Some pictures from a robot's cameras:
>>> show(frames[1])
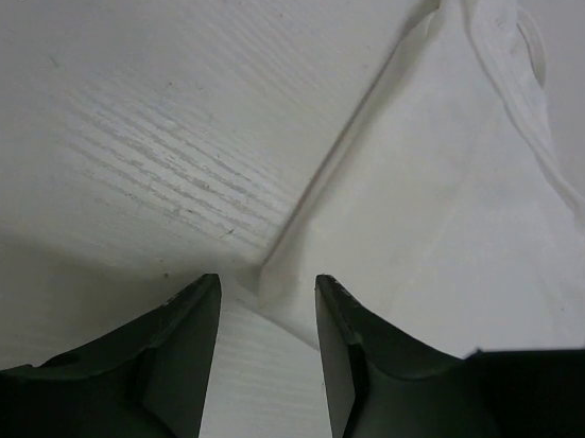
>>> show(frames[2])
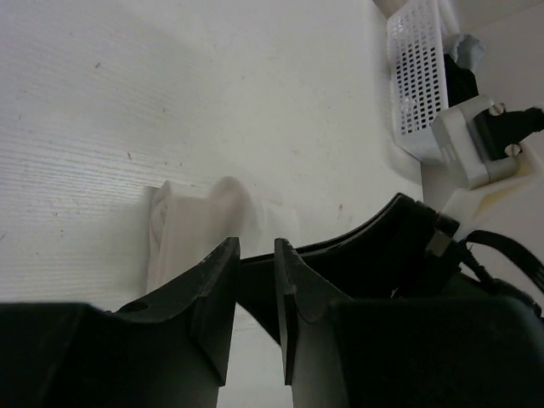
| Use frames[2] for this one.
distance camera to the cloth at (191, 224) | 0.27 m |
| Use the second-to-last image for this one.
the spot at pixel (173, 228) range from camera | 0.14 m |
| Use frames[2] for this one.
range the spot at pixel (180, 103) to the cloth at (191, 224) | 0.10 m |
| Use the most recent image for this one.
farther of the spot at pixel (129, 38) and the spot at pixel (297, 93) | the spot at pixel (297, 93) |
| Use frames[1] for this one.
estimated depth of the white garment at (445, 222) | 0.24 m |
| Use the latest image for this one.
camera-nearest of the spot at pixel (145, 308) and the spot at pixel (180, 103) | the spot at pixel (145, 308) |
